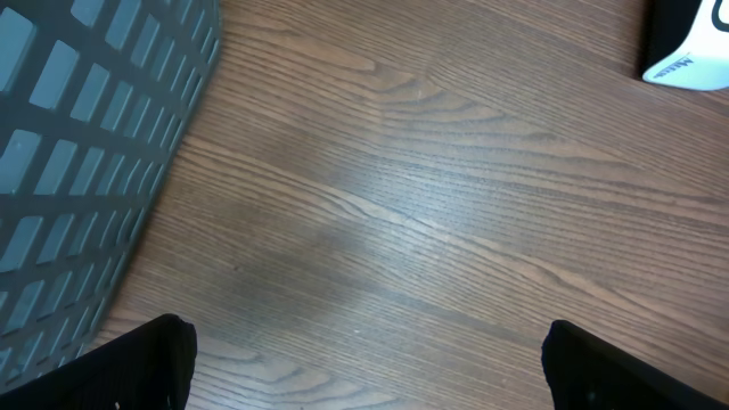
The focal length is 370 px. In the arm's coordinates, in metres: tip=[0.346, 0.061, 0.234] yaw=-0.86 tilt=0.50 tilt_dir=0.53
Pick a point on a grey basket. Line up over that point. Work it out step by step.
Grey basket: pixel (80, 149)
Spot straight below the gripper: (337, 252)
Gap right in the picture ~ -0.127 m
Gap up in the picture ~ 0.061 m
Picture right, in the arm's axes = (cos(yaw), sin(yaw)) = (cos(-0.86), sin(-0.86)) = (0.652, -0.758)
Picture up, in the arm's axes = (-sin(yaw), cos(yaw)) = (0.758, 0.652)
Move = gap right * picture right + gap up * picture up = -0.127 * (0.652, -0.758) + 0.061 * (0.758, 0.652) = (-0.037, 0.136) m
New position = tip + move = (0.346, 0.061) + (-0.037, 0.136) = (0.309, 0.197) m
Distance to move = sqrt((-0.037)**2 + 0.136**2) = 0.141 m
Already lined up (within 0.02 m)? 0.141 >= 0.02, so no
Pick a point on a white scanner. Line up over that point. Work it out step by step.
White scanner: pixel (689, 51)
Spot straight below the gripper: (337, 252)
Gap right in the picture ~ 0.297 m
Gap up in the picture ~ 0.177 m
Picture right, in the arm's axes = (cos(yaw), sin(yaw)) = (cos(-0.86), sin(-0.86)) = (0.652, -0.758)
Picture up, in the arm's axes = (-sin(yaw), cos(yaw)) = (0.758, 0.652)
Move = gap right * picture right + gap up * picture up = 0.297 * (0.652, -0.758) + 0.177 * (0.758, 0.652) = (0.328, -0.110) m
New position = tip + move = (0.346, 0.061) + (0.328, -0.110) = (0.674, -0.049) m
Distance to move = sqrt(0.328**2 + (-0.110)**2) = 0.346 m
Already lined up (within 0.02 m)? 0.346 >= 0.02, so no
